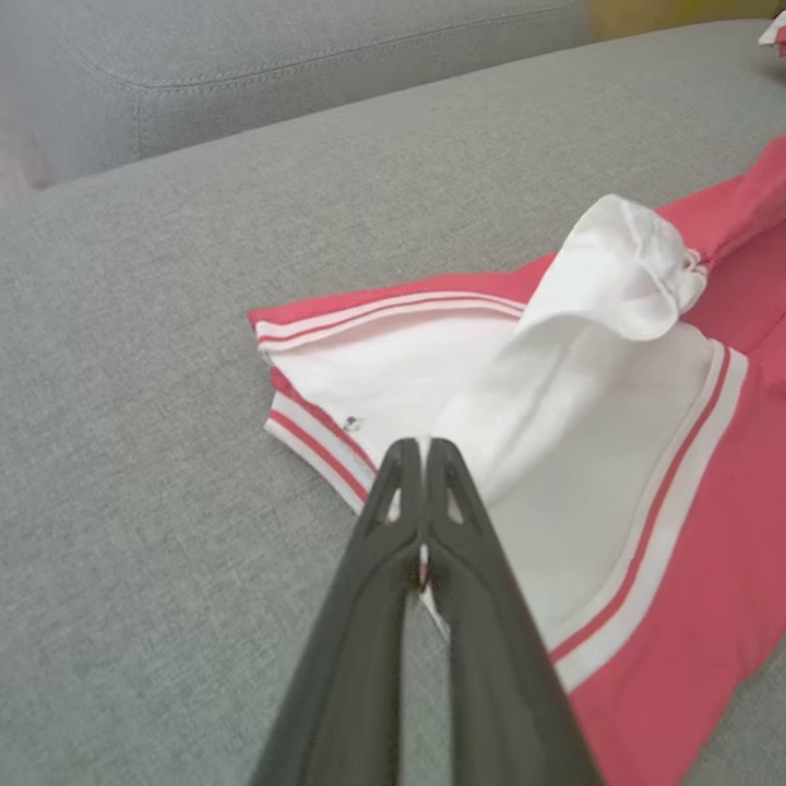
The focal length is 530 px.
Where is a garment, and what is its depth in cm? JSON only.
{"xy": [682, 383], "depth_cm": 20.5}
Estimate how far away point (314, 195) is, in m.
0.266
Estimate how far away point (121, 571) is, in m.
0.163
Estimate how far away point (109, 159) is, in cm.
40.8
